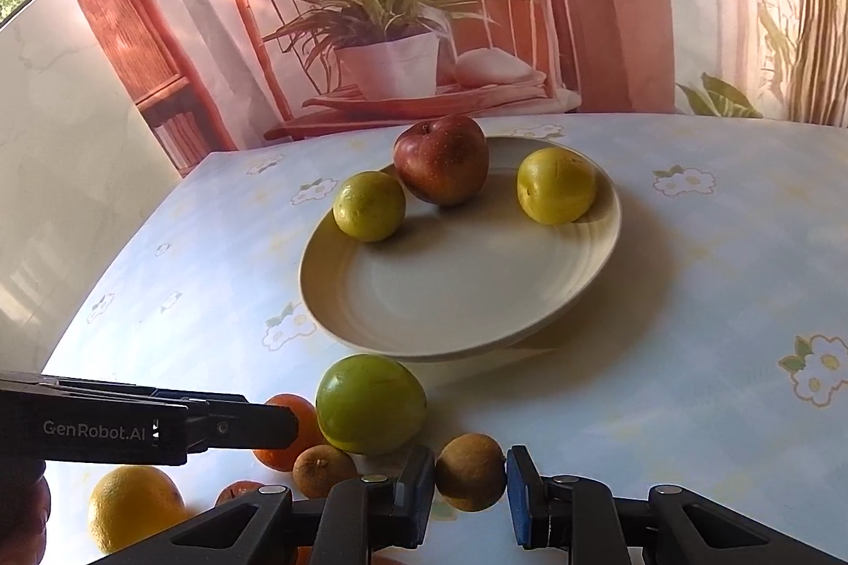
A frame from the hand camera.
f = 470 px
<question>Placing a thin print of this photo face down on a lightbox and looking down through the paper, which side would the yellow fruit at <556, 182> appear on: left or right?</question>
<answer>Left.</answer>
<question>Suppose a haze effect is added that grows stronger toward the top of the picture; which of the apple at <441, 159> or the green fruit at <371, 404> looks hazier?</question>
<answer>The apple.</answer>
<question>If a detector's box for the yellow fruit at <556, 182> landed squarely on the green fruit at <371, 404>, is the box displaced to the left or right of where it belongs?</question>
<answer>Left.</answer>
